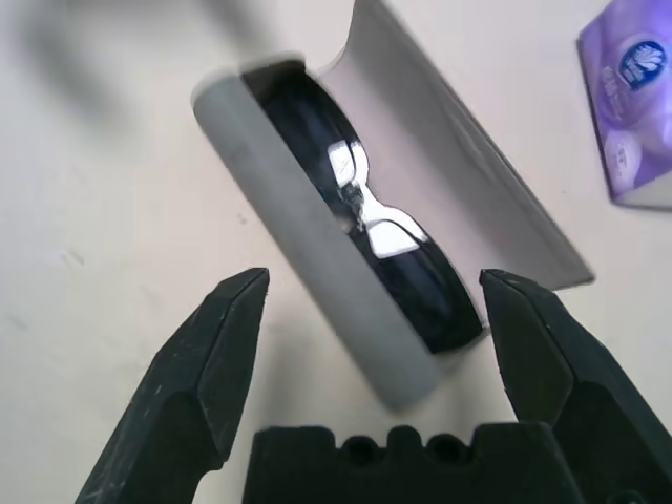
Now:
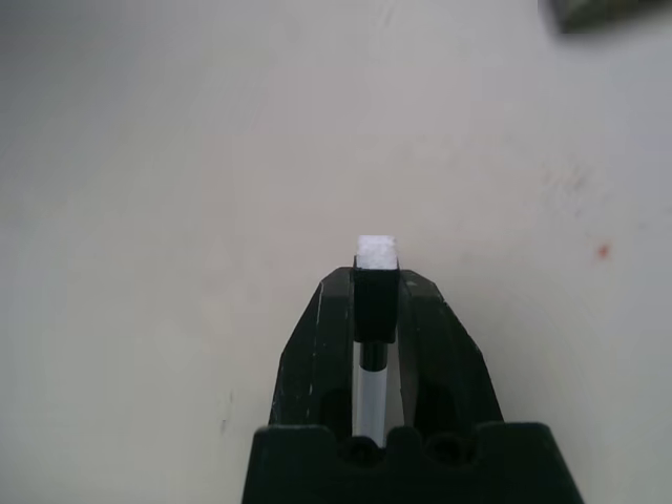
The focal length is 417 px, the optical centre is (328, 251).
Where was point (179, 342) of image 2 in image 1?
out of view
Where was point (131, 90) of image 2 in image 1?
out of view
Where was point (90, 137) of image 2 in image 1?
out of view
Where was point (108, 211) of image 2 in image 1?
out of view
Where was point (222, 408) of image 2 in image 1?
out of view
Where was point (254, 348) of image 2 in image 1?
out of view
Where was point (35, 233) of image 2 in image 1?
out of view
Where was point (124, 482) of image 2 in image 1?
out of view
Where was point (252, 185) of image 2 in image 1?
out of view
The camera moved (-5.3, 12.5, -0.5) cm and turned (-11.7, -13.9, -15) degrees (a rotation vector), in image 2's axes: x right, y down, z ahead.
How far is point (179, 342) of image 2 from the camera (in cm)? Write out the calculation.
Match in image 1: out of view, so can't triangulate
Depth: about 16.7 cm
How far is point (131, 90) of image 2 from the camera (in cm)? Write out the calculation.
Match in image 1: out of view, so can't triangulate
Depth: about 17.3 cm
